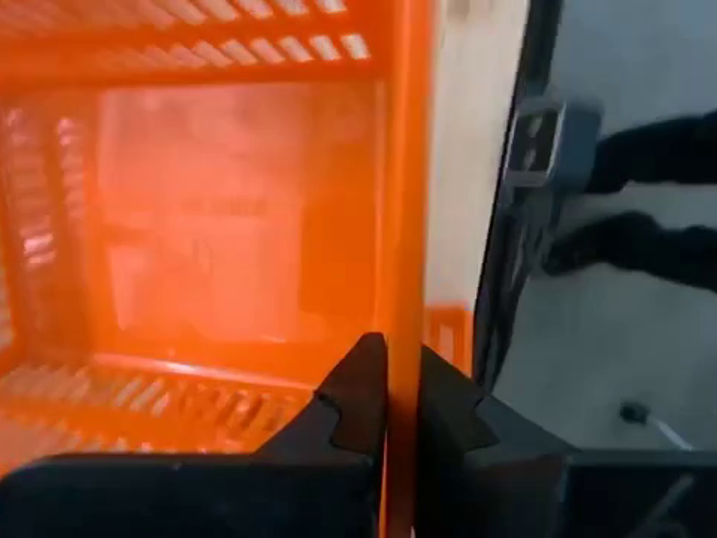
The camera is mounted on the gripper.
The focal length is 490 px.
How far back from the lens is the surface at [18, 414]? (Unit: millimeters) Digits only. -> 192
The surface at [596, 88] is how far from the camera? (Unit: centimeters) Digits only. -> 104.3
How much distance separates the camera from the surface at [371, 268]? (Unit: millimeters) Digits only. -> 193
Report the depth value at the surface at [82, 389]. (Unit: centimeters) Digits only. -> 20.8
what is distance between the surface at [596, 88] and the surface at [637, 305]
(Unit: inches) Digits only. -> 20.1
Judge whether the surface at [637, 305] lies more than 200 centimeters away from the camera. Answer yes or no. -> No.
